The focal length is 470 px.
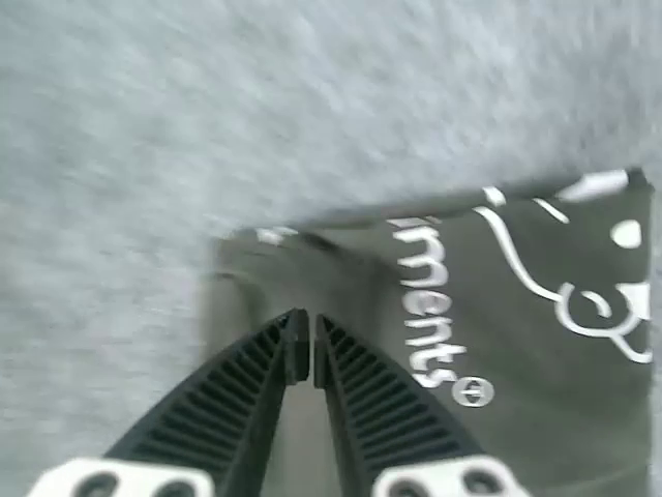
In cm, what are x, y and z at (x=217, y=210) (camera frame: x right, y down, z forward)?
(-4.6, -1.4, 17.4)

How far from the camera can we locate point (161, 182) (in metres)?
0.170

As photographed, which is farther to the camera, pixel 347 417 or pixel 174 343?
pixel 174 343

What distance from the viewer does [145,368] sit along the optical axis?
0.183 m

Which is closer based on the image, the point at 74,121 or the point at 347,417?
the point at 347,417

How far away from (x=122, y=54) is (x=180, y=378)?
0.398 ft

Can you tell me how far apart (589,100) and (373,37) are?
0.281 ft

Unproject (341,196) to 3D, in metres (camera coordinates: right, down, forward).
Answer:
(0.000, -0.020, 0.177)

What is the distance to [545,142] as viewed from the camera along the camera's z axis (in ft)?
0.590

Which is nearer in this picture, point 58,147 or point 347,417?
point 347,417

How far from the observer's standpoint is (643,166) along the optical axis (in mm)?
184

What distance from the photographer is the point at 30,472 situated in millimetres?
187

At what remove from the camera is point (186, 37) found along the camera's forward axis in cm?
16.3

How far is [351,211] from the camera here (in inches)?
7.02

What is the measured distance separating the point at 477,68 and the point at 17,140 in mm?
167

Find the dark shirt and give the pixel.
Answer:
(518, 362)

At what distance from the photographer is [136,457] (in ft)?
0.256

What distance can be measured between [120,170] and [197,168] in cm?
2.7
